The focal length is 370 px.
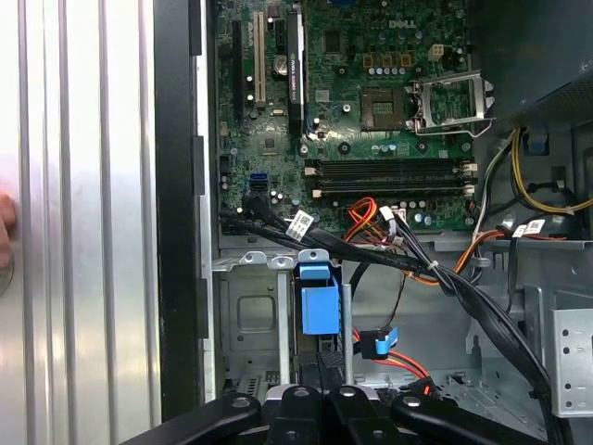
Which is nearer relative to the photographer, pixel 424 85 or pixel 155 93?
pixel 155 93

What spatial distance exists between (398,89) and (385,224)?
0.144 meters

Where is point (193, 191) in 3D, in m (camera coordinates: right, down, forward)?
(-0.053, -0.018, 0.193)

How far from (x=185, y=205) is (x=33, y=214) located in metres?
0.264

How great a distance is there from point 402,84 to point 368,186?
10.8 cm

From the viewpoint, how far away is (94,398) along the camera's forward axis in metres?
0.358

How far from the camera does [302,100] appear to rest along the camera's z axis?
0.929 feet

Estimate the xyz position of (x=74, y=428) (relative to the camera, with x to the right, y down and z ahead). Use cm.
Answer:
(-21.6, 19.8, 35.7)

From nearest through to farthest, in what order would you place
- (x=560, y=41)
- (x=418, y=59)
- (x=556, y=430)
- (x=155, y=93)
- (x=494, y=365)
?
1. (x=155, y=93)
2. (x=556, y=430)
3. (x=560, y=41)
4. (x=494, y=365)
5. (x=418, y=59)

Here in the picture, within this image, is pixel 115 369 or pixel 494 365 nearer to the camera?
pixel 494 365

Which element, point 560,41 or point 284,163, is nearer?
point 560,41

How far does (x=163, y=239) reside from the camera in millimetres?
189

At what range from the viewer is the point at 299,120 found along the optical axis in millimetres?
286

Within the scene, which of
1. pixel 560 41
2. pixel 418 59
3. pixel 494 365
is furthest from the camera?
pixel 418 59

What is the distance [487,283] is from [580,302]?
9.2 centimetres

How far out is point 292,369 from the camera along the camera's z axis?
0.211 m

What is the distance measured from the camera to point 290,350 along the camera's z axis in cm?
21.1

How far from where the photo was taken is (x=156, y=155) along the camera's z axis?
19.0 cm

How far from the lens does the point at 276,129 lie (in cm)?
35.0

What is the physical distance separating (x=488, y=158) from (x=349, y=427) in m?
0.347

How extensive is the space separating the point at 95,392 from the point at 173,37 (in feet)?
1.109

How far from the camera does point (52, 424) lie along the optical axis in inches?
14.02

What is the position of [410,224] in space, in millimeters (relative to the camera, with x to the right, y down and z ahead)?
(111, -2, 349)
